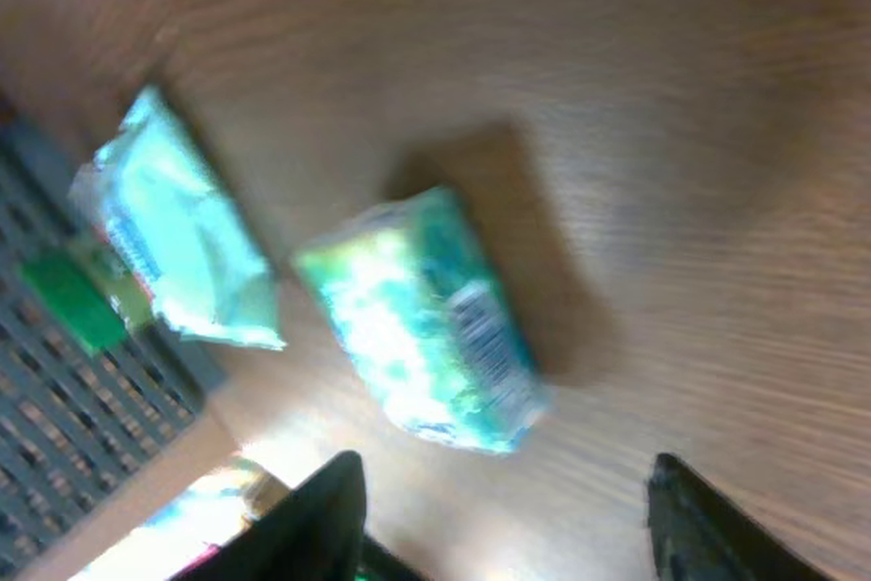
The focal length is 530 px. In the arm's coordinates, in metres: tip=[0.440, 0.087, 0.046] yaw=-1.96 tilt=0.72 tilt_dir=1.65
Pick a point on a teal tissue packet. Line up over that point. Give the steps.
Teal tissue packet: pixel (398, 274)
Where the gripper would land: (642, 314)
Error right in the image ≈ -0.054 m
Error up in the image ≈ 0.004 m
Image right, in the arm's axes = (cos(yaw), sin(yaw)) = (cos(-1.96), sin(-1.96)) = (-0.379, -0.925)
Image up, in the arm's axes = (-sin(yaw), cos(yaw)) = (0.925, -0.379)
Move = error right · image right + error up · image up = -0.054 · (-0.379, -0.925) + 0.004 · (0.925, -0.379) = (0.024, 0.048) m
Goal = tip + move = (0.440, 0.087) + (0.024, 0.048) = (0.464, 0.135) m
Length of the move = √(0.024² + 0.048²) = 0.054 m
Lined up before moving (within 0.02 m)? 0.054 ≥ 0.02, so no
